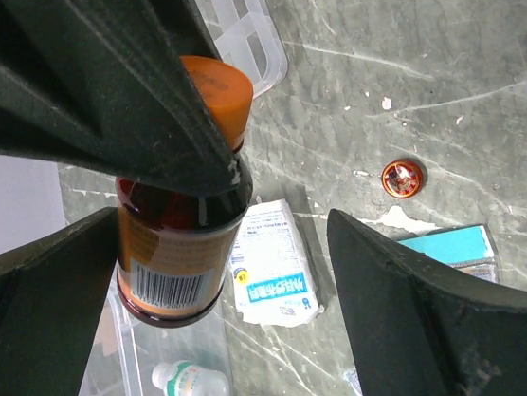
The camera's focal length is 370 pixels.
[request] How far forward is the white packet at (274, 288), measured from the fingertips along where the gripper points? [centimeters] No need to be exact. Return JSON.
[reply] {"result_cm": 5}
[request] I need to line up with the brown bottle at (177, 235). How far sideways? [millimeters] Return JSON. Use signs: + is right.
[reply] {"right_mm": -19}
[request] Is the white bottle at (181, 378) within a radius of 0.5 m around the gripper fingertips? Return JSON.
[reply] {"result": true}
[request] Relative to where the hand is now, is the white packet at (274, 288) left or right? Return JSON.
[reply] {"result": "right"}
